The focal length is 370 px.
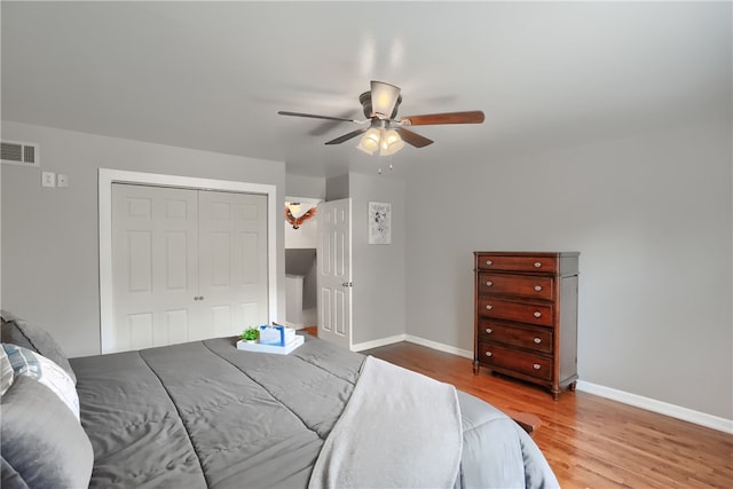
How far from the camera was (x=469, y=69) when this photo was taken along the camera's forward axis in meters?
2.01

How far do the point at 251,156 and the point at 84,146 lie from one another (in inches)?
55.3

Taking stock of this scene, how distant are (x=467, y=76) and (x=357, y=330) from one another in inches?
135

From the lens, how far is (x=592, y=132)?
308 centimetres

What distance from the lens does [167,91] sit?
228 centimetres

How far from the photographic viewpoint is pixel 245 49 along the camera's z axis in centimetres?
182

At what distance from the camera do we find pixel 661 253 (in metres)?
3.02

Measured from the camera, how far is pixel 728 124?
2707 mm

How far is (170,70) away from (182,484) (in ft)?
6.47

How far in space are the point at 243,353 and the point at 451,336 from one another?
3.02m

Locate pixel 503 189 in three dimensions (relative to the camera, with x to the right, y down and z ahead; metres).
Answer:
(1.51, -0.61, 4.12)

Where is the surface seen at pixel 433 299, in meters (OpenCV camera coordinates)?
(0.87, 0.72, 4.88)

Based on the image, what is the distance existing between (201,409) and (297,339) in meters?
0.96

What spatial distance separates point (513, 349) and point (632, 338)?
968mm

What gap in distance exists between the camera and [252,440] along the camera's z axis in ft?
4.17

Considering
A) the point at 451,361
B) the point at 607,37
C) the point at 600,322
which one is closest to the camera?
the point at 607,37

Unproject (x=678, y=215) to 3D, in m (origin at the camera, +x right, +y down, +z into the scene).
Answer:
(2.46, -0.23, 2.94)

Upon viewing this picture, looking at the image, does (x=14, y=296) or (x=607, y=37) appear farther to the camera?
(x=14, y=296)

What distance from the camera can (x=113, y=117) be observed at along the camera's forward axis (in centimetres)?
275

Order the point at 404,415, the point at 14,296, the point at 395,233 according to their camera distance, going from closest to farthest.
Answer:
the point at 404,415
the point at 14,296
the point at 395,233

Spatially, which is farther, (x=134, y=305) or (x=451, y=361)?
(x=451, y=361)

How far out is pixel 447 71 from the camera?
2023mm
